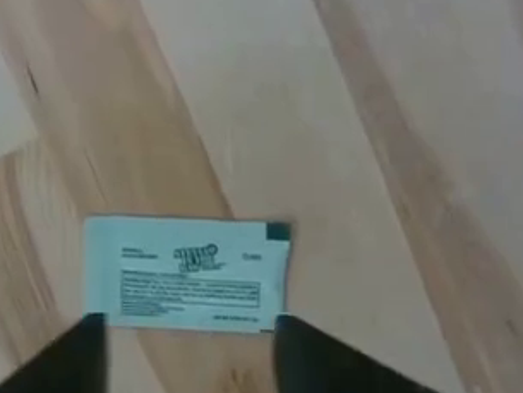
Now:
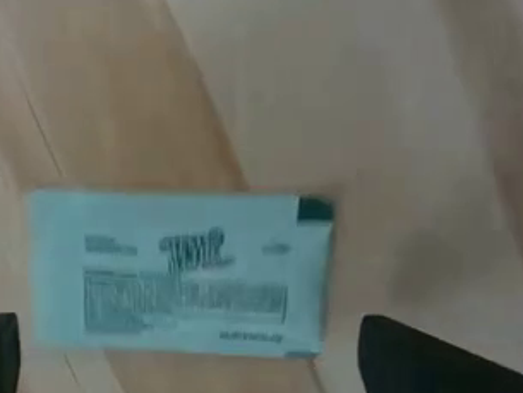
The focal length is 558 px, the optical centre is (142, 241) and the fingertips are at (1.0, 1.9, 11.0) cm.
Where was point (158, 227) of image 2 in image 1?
[172, 241]
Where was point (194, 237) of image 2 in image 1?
[197, 249]
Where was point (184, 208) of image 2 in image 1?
[190, 229]
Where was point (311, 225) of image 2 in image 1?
[275, 242]
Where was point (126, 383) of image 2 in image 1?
[148, 352]
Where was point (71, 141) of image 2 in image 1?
[114, 183]
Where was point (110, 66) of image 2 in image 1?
[141, 134]
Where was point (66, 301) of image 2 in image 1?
[108, 292]
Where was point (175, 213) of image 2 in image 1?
[184, 233]
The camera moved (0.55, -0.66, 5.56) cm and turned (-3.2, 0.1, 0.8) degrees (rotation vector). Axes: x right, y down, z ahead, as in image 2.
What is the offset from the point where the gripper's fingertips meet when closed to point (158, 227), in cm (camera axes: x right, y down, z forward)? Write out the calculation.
In image 1: (172, 241)
Lens distortion: small, but the shift is too small to rely on once the turn is undone
Depth by eye: about 11.7 cm
Right of the camera = (x - centre x) * depth / focal length = (158 - 142) * 11.7 / 558 = 0.3 cm
Down from the camera = (y - centre y) * depth / focal length = (227 - 241) * 11.7 / 558 = -0.3 cm
Offset = (right, down, depth) - fingertips = (0.3, -0.3, 11.7) - (1.0, 1.9, 11.0) = (-0.7, -2.2, 0.7) cm
Between the fingers? no
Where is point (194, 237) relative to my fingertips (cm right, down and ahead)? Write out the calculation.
In image 1: (197, 249)
Lens distortion: small
Without the rotation = (197, 249) rotated by (3.2, -0.1, -0.8) degrees = (196, 217)
Disparity in y = 217 - 237 = -20 px
Pixels from centre = 217 - 241 = -24 px
Depth = (focal length * move down - pixels from centre * move ahead) / disparity = (558 * (-0.66) - (-24) * 5.56) / (-20) = (-368.28 - (-133.44)) / (-20) = -234.84 / (-20) = 11.7 cm
Right of the camera = (x - centre x) * depth / focal length = (194 - 142) * 11.7 / 558 = 1.1 cm
Down from the camera = (y - centre y) * depth / focal length = (237 - 241) * 11.7 / 558 = -0.1 cm
Offset = (right, down, depth) - fingertips = (1.1, -0.1, 11.7) - (1.0, 1.9, 11.0) = (0.1, -2.0, 0.7) cm
Between the fingers? maybe
